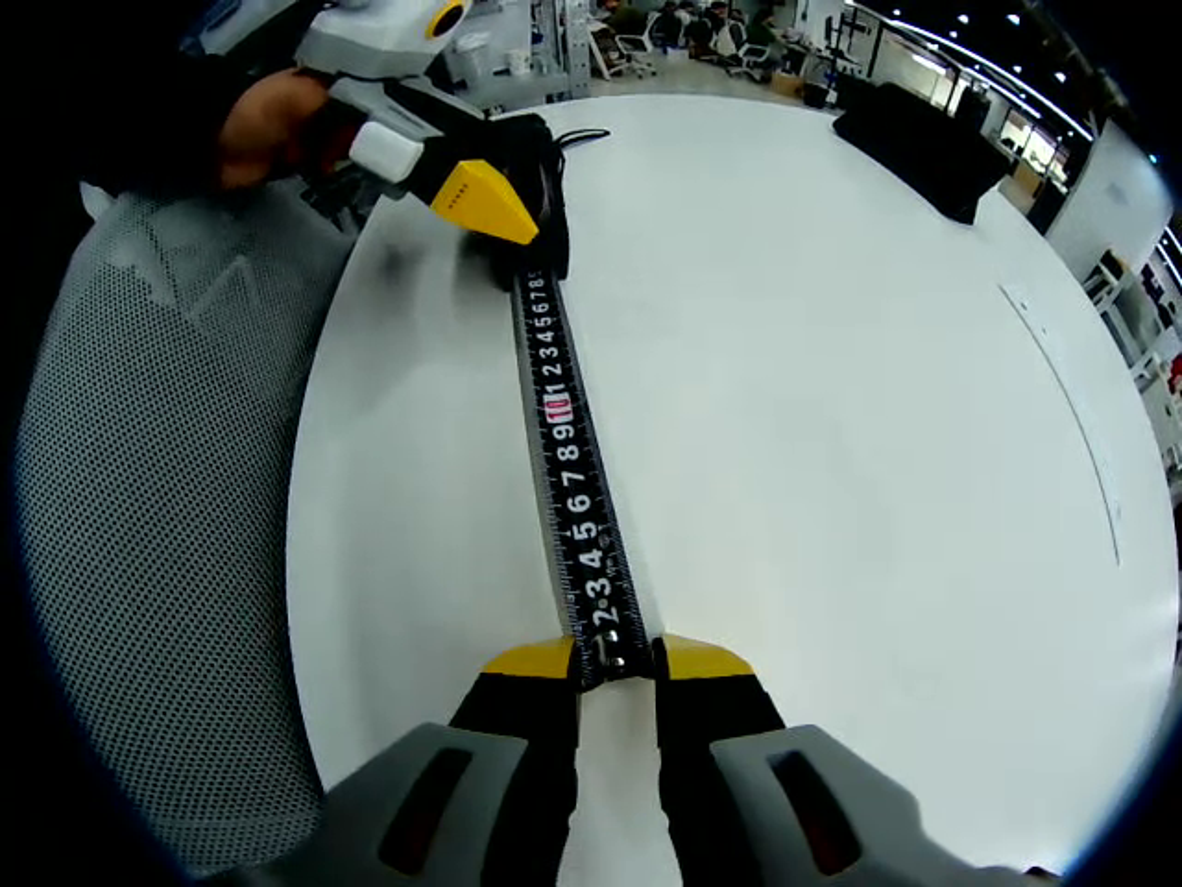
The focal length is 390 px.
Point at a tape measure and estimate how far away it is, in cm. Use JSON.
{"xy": [584, 546], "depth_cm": 12.6}
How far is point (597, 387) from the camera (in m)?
0.17
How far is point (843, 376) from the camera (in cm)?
16.7
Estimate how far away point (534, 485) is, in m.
0.15
